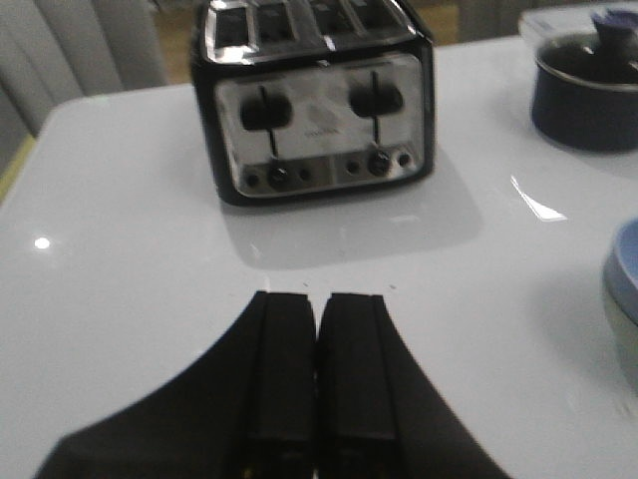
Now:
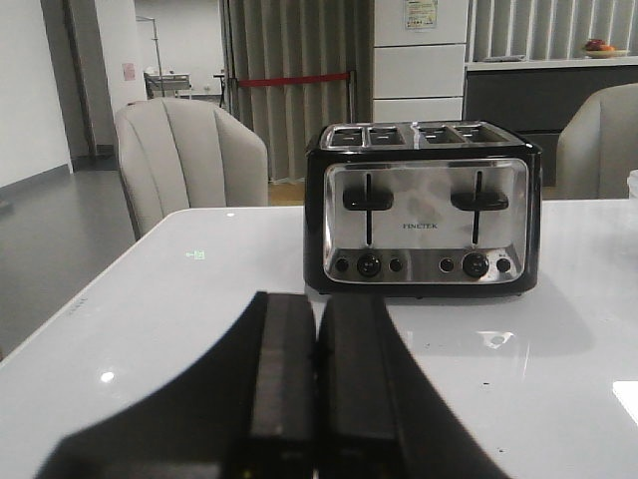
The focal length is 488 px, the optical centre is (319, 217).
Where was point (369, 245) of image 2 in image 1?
[275, 158]
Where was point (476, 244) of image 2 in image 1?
[377, 144]
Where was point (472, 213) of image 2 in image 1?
[371, 116]
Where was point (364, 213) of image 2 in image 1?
[264, 129]
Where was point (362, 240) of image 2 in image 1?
[268, 154]
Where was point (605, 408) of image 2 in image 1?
[486, 294]
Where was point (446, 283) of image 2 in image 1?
[354, 185]
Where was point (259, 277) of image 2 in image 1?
[174, 191]
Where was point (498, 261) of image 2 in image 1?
[400, 158]
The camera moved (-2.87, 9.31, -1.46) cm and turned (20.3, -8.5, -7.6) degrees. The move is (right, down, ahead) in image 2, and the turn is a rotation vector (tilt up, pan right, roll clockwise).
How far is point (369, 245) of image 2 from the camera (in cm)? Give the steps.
Same point in image 1: (275, 158)
Lens distortion: small
With the camera's turn undone = (275, 158) rotated by (-20.3, 8.5, 7.6) degrees = (345, 333)
Parallax in y = 333 - 245 = 88 px
Pixels from centre = 333 - 217 = 116 px
Depth = (focal length * move down - pixels from centre * move ahead) / parallax = (488 * 9.31 - 116 * (-1.46)) / 88 = (4543.28 - (-169.36)) / 88 = 4712.64 / 88 = 53.6 cm
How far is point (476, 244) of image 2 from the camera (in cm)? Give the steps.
Same point in image 1: (377, 144)
Lens distortion: small
With the camera's turn undone = (377, 144) rotated by (-20.3, 8.5, 7.6) degrees = (452, 333)
Parallax in y = 333 - 244 = 89 px
Pixels from centre = 333 - 217 = 116 px
Depth = (focal length * move down - pixels from centre * move ahead) / parallax = (488 * 9.31 - 116 * (-1.46)) / 89 = (4543.28 - (-169.36)) / 89 = 4712.64 / 89 = 53.0 cm
